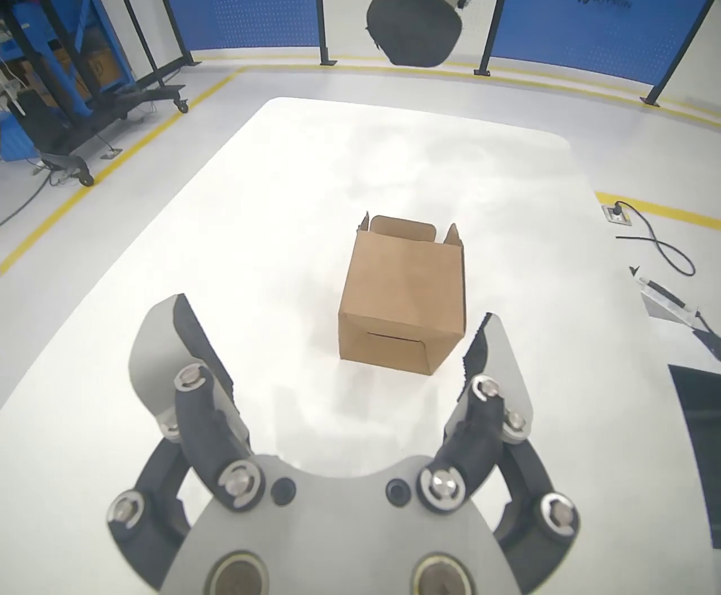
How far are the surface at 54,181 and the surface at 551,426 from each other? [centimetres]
258.3 cm.
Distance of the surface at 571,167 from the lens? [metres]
0.430 m.
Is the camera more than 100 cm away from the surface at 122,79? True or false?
True.
